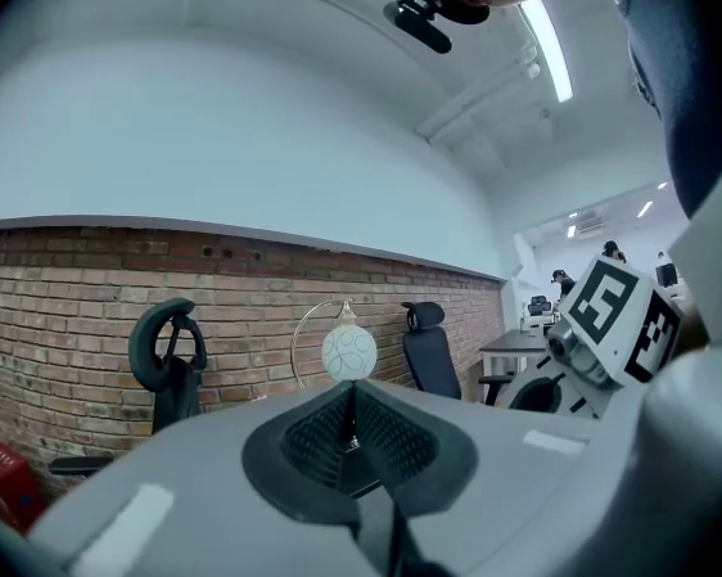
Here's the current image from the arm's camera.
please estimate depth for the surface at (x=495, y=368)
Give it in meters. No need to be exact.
That's 2.22 m.

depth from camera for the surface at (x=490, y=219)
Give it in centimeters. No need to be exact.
Roughly 259 cm.

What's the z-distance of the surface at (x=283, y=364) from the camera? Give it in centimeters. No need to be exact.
I'd say 70 cm.

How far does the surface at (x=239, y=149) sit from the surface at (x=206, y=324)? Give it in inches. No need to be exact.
Just about 27 in.

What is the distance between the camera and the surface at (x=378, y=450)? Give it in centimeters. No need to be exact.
About 8 cm.

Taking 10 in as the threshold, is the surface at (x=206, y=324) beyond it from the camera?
yes

